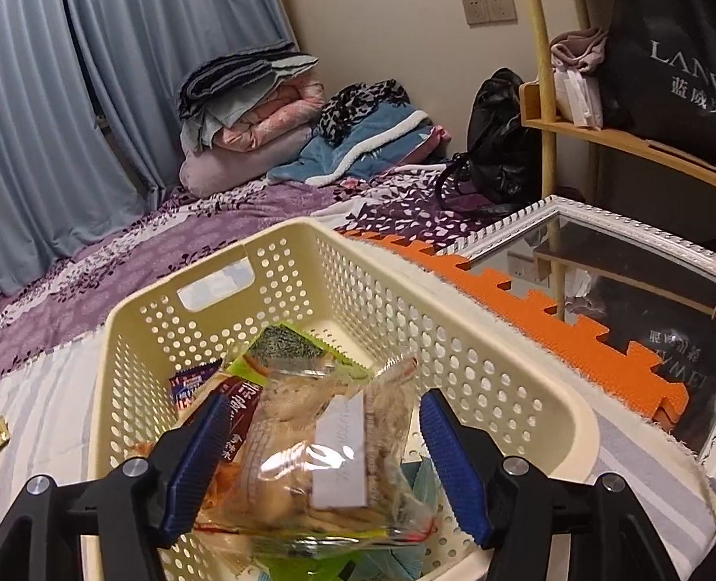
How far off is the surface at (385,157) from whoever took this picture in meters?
approx. 1.083 m
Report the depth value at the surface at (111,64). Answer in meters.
approx. 0.997 m
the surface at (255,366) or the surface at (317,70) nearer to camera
the surface at (255,366)
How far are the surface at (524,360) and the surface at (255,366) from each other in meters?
approx. 0.154 m
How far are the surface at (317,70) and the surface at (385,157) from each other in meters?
approx. 0.763 m
